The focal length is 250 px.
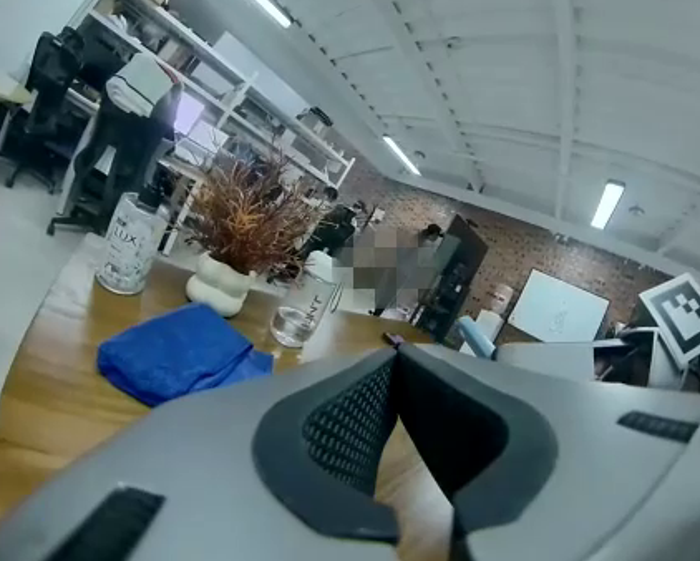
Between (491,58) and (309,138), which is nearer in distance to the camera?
(491,58)

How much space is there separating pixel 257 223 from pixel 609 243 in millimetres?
4331

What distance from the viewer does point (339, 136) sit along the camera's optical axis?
3.813 m

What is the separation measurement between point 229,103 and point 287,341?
2.953m

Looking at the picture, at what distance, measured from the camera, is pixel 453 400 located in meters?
0.077

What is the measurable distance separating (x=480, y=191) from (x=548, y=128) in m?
2.011

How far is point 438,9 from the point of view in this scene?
118.1 centimetres

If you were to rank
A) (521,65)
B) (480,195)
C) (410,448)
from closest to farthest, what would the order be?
1. (410,448)
2. (521,65)
3. (480,195)

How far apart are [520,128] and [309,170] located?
9.401ft

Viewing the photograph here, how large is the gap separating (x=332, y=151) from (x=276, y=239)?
3.541 m

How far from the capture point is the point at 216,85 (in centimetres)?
227.5

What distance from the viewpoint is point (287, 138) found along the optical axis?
3201 mm

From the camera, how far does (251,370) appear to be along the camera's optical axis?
0.286m

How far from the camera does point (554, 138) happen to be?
1833 millimetres

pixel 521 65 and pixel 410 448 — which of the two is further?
pixel 521 65

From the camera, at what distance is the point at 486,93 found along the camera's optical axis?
6.026 feet

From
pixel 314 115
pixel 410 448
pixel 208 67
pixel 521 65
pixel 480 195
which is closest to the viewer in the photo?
pixel 410 448

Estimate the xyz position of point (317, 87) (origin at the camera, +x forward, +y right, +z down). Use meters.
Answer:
(3.042, -0.583, -2.814)

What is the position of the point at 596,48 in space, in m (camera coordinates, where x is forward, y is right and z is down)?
(0.725, 1.659, -1.519)

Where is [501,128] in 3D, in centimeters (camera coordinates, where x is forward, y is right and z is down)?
(221.9, 175.3, -173.4)

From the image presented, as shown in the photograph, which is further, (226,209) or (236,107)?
(236,107)

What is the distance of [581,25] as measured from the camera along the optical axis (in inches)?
25.69

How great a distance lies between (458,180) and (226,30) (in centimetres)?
427.8
